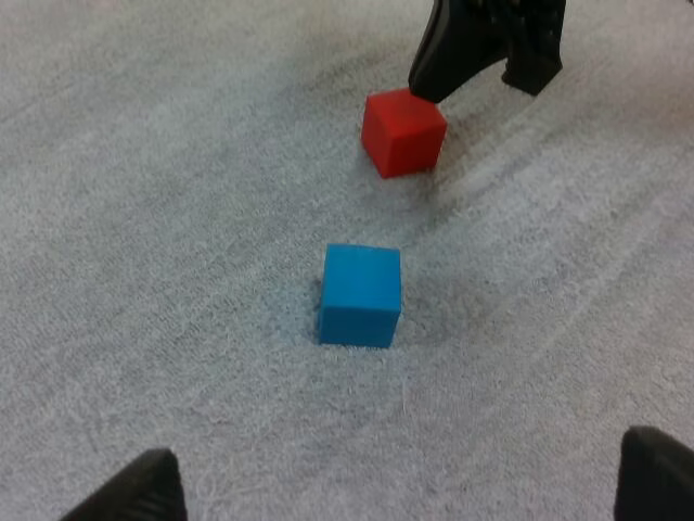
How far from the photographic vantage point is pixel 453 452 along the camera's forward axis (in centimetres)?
31.3

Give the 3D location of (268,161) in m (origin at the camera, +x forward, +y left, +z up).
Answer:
(0.413, 0.058, 0.069)

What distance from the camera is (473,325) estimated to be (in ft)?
1.170

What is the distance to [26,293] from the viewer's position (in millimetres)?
341

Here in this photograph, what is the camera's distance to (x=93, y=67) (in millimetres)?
442

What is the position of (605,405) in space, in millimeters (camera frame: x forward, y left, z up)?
(336, -123, -67)

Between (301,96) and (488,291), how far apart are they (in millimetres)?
190

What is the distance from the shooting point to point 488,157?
0.433 metres

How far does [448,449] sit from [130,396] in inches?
6.00

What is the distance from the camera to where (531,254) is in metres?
0.389

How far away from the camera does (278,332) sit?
342mm

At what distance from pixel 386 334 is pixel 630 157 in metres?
0.231

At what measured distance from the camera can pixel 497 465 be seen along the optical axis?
31.2cm

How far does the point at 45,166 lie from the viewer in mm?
390

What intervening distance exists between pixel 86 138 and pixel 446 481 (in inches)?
11.46

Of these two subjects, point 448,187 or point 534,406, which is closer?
point 534,406

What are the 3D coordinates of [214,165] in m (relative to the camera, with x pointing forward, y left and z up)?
(0.404, 0.090, 0.065)

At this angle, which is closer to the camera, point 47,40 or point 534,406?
point 534,406

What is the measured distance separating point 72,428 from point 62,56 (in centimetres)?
26.6

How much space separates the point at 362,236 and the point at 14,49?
0.889 ft

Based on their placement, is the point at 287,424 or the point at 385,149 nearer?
the point at 287,424
